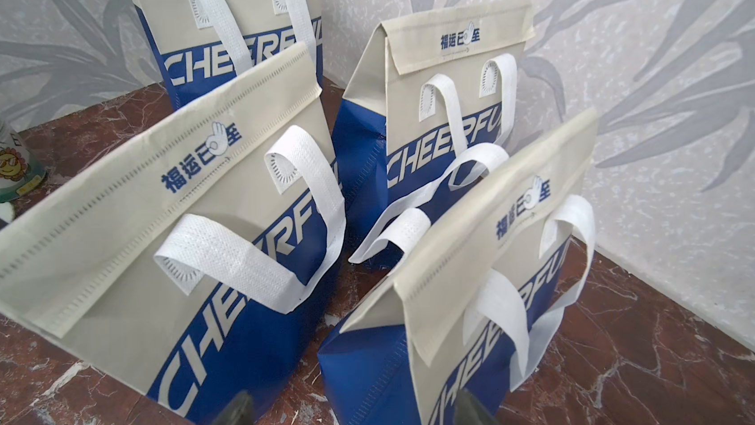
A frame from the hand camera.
> In image space from the wrist cam, does the gripper go up or down toward the white handle @ column 202, row 249?
up
> The blue-and-cream non-woven fabric takeout bag @ column 223, row 14 is on the left or the right of the end effector?
left
> Does the end effector need a leftward or rightward shift to align with the white handle @ column 202, row 249?
left
